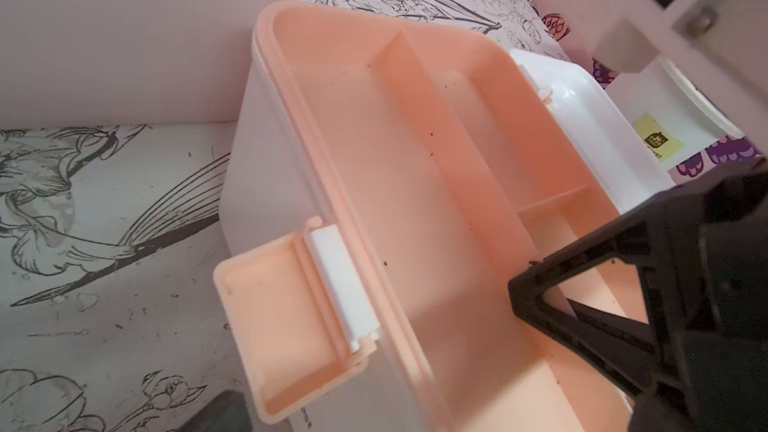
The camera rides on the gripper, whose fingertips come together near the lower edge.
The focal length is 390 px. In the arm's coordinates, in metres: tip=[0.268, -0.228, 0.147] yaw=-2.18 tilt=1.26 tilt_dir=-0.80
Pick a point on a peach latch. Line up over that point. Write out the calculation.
Peach latch: pixel (287, 328)
Where the gripper would land: (412, 429)
Offset right in the picture ≈ -0.037 m
Offset up in the picture ≈ 0.020 m
Picture right, in the arm's axes = (cos(yaw), sin(yaw)) = (cos(-2.18), sin(-2.18)) = (-0.572, -0.820)
Picture up, in the arm's axes = (-sin(yaw), cos(yaw)) = (0.820, -0.572)
Move = offset right × picture right + offset up × picture up = -0.037 × (-0.572, -0.820) + 0.020 × (0.820, -0.572) = (0.038, 0.019) m
Goal = tip + move = (0.268, -0.228) + (0.038, 0.019) = (0.306, -0.209) m
Distance to move = √(0.038² + 0.019²) = 0.042 m
Lined up to begin with (within 0.02 m)? 0.042 ≥ 0.02, so no
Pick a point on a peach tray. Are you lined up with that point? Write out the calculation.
Peach tray: pixel (445, 224)
Where the gripper would land: (412, 429)
Offset right in the picture ≈ 0.024 m
Offset up in the picture ≈ 0.090 m
Picture right, in the arm's axes = (cos(yaw), sin(yaw)) = (cos(-2.18), sin(-2.18)) = (-0.572, -0.820)
Picture up, in the arm's axes = (-sin(yaw), cos(yaw)) = (0.820, -0.572)
Move = offset right × picture right + offset up × picture up = 0.024 × (-0.572, -0.820) + 0.090 × (0.820, -0.572) = (0.060, -0.071) m
Goal = tip + move = (0.268, -0.228) + (0.060, -0.071) = (0.328, -0.299) m
Distance to move = √(0.060² + (-0.071)²) = 0.093 m
Lined up (within 0.02 m)? 0.093 ≥ 0.02, so no
